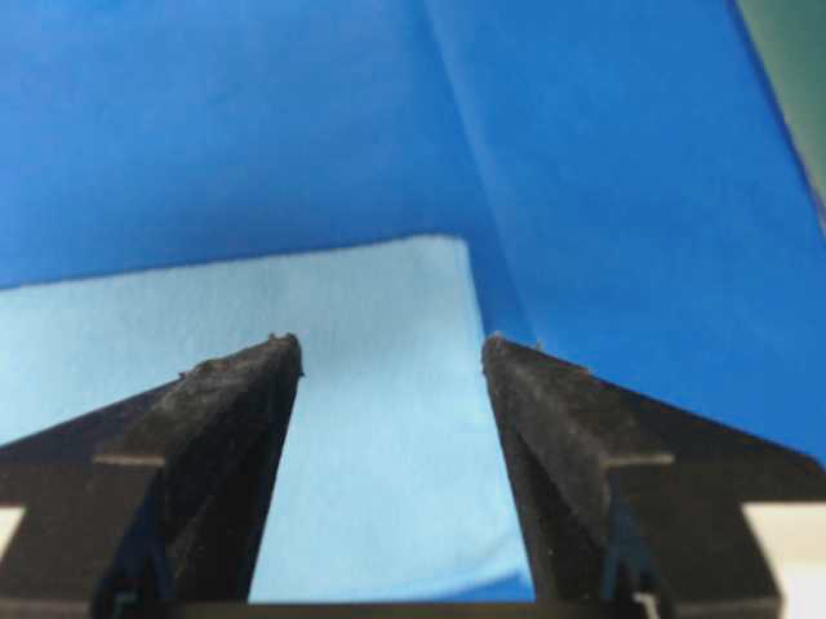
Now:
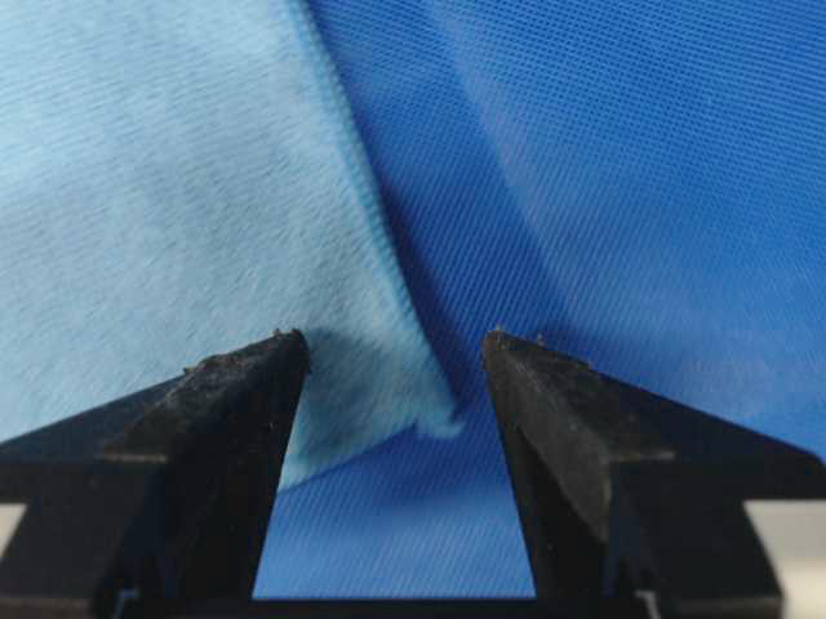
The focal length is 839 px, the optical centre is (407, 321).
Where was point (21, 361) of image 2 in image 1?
[307, 502]
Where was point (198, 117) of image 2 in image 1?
[418, 397]
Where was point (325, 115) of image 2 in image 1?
[481, 408]
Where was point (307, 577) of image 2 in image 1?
out of view
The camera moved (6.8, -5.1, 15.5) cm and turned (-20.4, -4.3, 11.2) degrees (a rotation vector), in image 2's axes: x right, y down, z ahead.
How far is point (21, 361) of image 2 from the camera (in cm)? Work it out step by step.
In image 1: (307, 502)
Lens distortion: small
Corrected for the turn = (307, 502) rotated by (20.4, 4.3, -11.2) degrees = (379, 211)
Parallax in x = 379 - 21 = 358 px
Pixels from centre = 379 - 407 = -28 px
Depth = (focal length * move right - pixels from centre * move ahead) / parallax = (839 * 6.8 - (-28) * 15.5) / 358 = (5705.2 - (-434)) / 358 = 6139.2 / 358 = 17.1 cm
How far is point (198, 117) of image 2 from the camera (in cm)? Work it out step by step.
In image 1: (418, 397)
Lens distortion: small
Corrected for the turn = (418, 397) rotated by (20.4, 4.3, -11.2) degrees = (468, 84)
Parallax in x = 468 - 198 = 270 px
Pixels from centre = 468 - 407 = 61 px
Depth = (focal length * move right - pixels from centre * move ahead) / parallax = (839 * 6.8 - 61 * 15.5) / 270 = (5705.2 - 945.5) / 270 = 4759.7 / 270 = 17.6 cm
